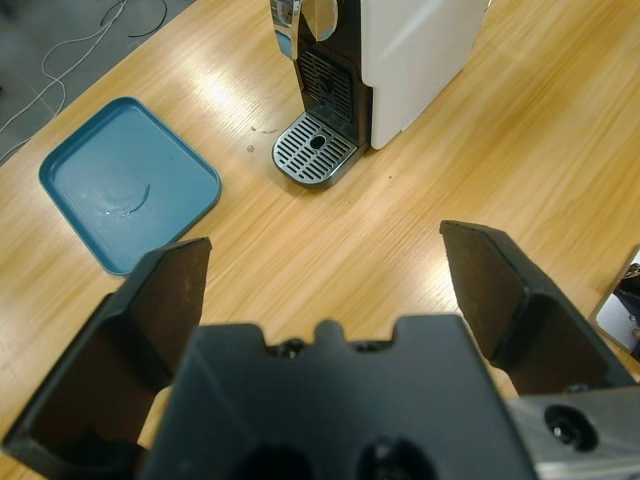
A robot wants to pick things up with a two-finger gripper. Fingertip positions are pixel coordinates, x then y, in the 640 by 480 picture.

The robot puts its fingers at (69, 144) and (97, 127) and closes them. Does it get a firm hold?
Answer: No

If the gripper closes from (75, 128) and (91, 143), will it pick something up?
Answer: Yes

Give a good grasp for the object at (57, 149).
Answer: [[168, 144], [184, 131]]

